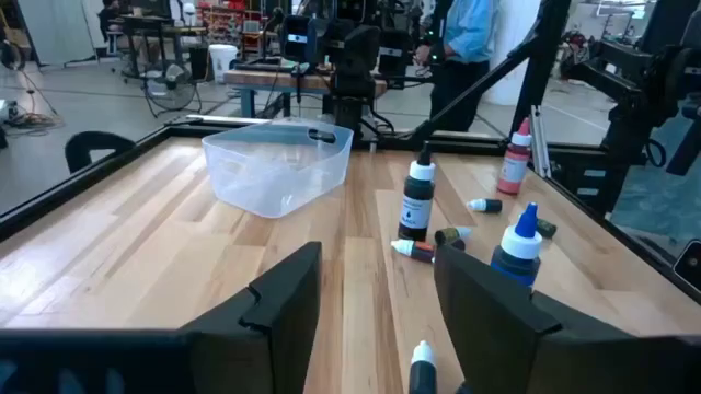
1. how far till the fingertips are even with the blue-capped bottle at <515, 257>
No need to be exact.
133 millimetres
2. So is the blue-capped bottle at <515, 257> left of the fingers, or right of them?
right
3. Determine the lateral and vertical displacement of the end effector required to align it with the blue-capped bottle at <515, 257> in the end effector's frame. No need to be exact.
108 millimetres right, then 73 millimetres down
